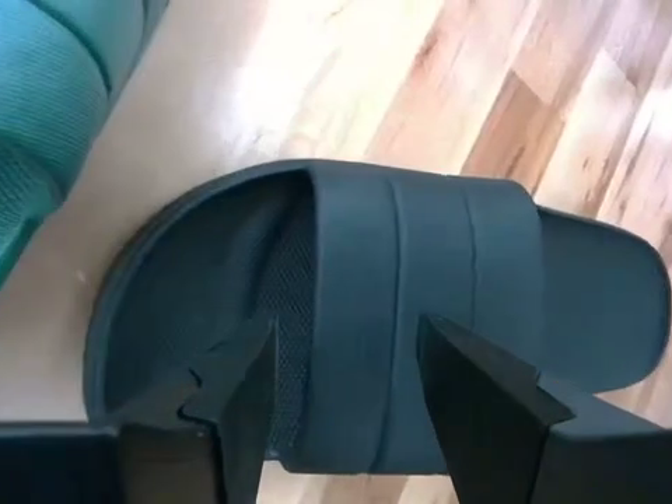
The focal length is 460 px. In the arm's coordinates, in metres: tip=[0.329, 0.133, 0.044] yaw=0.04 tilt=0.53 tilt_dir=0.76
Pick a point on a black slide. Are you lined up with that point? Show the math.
Black slide: at (430, 259)
Going straight down, the gripper lands at: (337, 327)
Error right in the image: about 0.027 m
Error up in the image: about 0.018 m
Image right, in the arm's axes = (cos(yaw), sin(yaw)) = (cos(0.04), sin(0.04)) = (0.999, 0.040)
Image up, in the arm's axes = (-sin(yaw), cos(yaw)) = (-0.040, 0.999)
Move = error right * image right + error up * image up = 0.027 * (0.999, 0.040) + 0.018 * (-0.040, 0.999) = (0.026, 0.019) m
Target = tip + move = (0.329, 0.133) + (0.026, 0.019) = (0.355, 0.152) m
Length of the move = sqrt(0.026^2 + 0.019^2) = 0.032 m
Lined up (within 0.02 m)? 0.032 >= 0.02, so no
